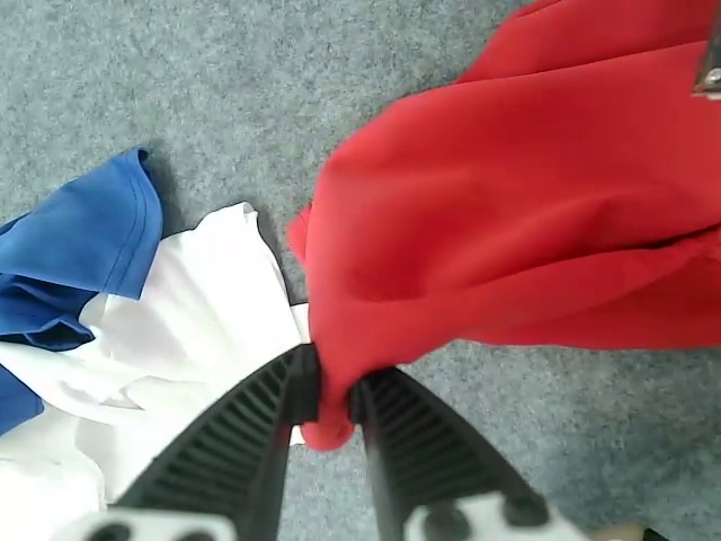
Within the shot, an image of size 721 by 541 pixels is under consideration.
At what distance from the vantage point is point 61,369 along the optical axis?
8.87 inches

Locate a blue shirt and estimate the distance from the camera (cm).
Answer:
[79, 249], 25.1 cm

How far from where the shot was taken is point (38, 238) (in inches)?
9.71

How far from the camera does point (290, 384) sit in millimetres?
116

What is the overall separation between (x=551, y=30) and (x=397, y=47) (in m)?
0.084

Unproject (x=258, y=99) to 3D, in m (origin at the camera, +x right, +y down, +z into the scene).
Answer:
(-0.056, -0.095, 0.283)

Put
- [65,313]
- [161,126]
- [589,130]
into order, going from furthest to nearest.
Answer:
1. [161,126]
2. [65,313]
3. [589,130]

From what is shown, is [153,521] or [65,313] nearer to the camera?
[153,521]

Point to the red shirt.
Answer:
(530, 215)

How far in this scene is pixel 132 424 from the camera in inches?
9.91

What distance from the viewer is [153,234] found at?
274 millimetres

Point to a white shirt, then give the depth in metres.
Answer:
(170, 339), 0.261 metres

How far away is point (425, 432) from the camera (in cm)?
9.9

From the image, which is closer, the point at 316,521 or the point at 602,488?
the point at 602,488

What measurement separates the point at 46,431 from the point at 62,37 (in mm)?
231

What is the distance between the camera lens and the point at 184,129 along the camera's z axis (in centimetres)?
29.5

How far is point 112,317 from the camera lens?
0.250 meters

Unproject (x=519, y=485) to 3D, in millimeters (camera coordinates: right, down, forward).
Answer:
(26, 34, 82)

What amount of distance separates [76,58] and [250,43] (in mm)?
115

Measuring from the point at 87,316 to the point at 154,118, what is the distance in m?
0.123
